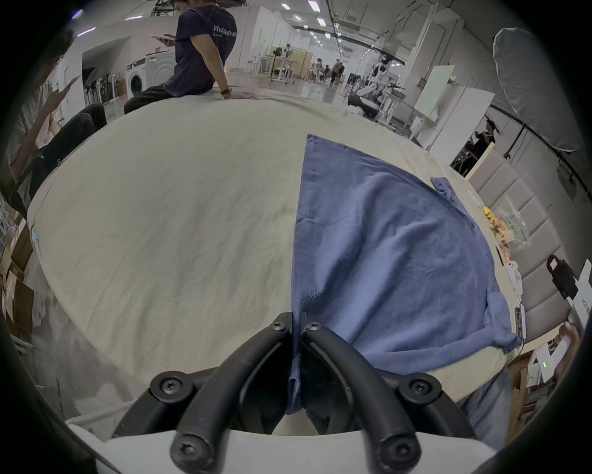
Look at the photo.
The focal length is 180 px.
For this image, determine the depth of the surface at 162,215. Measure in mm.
around 182 mm
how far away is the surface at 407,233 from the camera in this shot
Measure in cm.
around 26.1 cm
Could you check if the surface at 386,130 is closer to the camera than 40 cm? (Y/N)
N
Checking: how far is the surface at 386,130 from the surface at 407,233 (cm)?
around 76.8 cm
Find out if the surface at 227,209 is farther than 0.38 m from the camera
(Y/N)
N
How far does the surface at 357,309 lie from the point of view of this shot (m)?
around 0.167 m
